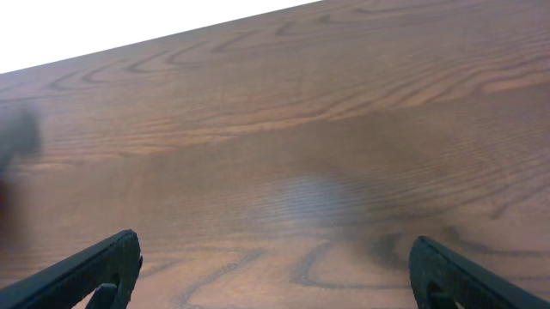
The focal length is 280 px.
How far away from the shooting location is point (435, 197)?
328 millimetres

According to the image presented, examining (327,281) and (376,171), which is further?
(376,171)

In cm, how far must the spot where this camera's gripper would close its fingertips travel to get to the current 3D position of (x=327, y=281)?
23.7

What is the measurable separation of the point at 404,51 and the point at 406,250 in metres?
0.341

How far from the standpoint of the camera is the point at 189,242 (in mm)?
355

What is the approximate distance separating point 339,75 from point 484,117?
21.5 cm

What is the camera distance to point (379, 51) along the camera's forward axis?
48.7cm

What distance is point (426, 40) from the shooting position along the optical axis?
0.480m

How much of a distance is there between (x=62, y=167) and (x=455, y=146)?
2.002 ft

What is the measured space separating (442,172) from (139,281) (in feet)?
1.299

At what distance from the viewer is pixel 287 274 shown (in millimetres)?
311

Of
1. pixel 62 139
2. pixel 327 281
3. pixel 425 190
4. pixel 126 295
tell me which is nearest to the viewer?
pixel 126 295

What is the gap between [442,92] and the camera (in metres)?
0.412

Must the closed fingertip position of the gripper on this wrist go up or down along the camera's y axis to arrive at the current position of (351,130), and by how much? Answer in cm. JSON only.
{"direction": "up", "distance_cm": 6.7}

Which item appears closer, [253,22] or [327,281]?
[327,281]

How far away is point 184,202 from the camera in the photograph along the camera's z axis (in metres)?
0.389

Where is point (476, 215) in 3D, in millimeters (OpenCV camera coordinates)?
(228, 70, 308)

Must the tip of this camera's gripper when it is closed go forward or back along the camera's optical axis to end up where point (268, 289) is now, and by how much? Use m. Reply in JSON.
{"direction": "forward", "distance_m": 0.211}

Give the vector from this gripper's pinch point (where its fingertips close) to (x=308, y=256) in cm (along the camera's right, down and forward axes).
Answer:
(4.1, 8.3, 22.3)

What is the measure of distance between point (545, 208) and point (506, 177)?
0.147ft

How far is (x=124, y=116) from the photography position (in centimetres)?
51.8

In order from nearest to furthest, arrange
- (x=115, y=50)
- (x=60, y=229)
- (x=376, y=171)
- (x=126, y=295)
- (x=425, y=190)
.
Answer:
(x=126, y=295) → (x=425, y=190) → (x=376, y=171) → (x=60, y=229) → (x=115, y=50)

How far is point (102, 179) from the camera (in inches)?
17.37

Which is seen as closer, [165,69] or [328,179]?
[328,179]

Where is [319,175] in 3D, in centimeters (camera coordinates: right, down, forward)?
(6.3, 3.0, 37.3)

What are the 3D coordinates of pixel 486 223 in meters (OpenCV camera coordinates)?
(0.234, 0.077, 0.302)

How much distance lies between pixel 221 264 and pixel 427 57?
44.9cm
